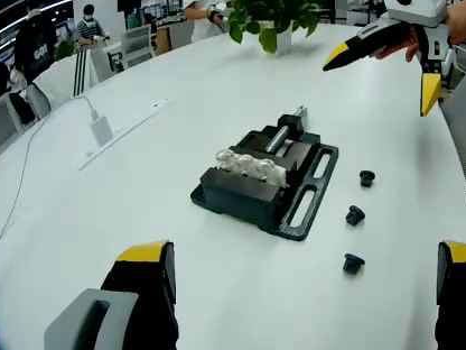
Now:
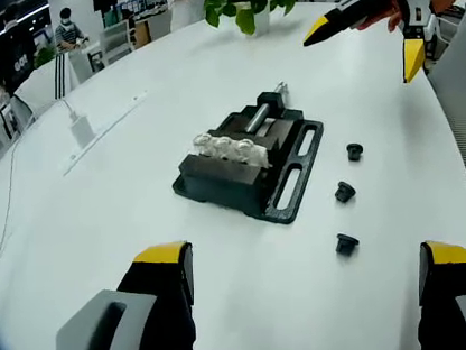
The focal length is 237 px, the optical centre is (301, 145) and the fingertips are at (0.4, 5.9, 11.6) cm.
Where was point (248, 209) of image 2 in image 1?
[263, 224]
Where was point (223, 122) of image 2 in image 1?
[243, 139]
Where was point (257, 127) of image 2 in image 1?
[276, 147]
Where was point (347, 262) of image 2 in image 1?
[352, 279]
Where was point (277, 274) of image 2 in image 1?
[285, 286]
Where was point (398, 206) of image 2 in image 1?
[404, 232]
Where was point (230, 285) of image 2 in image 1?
[238, 293]
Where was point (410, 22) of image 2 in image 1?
[429, 56]
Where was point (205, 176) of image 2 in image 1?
[224, 189]
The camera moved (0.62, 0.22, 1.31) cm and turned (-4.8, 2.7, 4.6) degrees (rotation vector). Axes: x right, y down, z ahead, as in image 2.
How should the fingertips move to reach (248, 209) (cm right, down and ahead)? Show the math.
In image 1: (263, 224)
Lens distortion: small
Corrected for the turn = (263, 224) rotated by (4.8, -2.7, -4.6) degrees = (258, 206)
Parallax in x = 258 - 248 = 10 px
Pixels from centre = 258 - 301 = -43 px
Depth = (focal length * move right - pixels from centre * move ahead) / parallax = (237 * 0.62 - (-43) * 1.31) / 10 = (146.94 - (-56.33)) / 10 = 203.27 / 10 = 20.3 cm
Right of the camera ≈ -4.8 cm
Down from the camera ≈ 5.7 cm
From the fingertips = (right, down, depth) - fingertips = (-4.8, 5.7, 20.3) - (0.4, 5.9, 11.6) = (-5.2, -0.2, 8.7) cm
Would the fingertips close on that exact spot? no
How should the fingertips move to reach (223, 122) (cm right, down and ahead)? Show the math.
In image 1: (243, 139)
Lens distortion: small
Corrected for the turn = (243, 139) rotated by (4.8, -2.7, -4.6) degrees = (230, 124)
Parallax in x = 230 - 223 = 7 px, too small to triangulate
Depth ≈ 31.1 cm
Right of the camera ≈ -10.7 cm
Down from the camera ≈ -3.1 cm
From the fingertips = (right, down, depth) - fingertips = (-10.7, -3.1, 31.1) - (0.4, 5.9, 11.6) = (-11.1, -9.0, 19.5) cm
Would the fingertips close on that exact spot? no
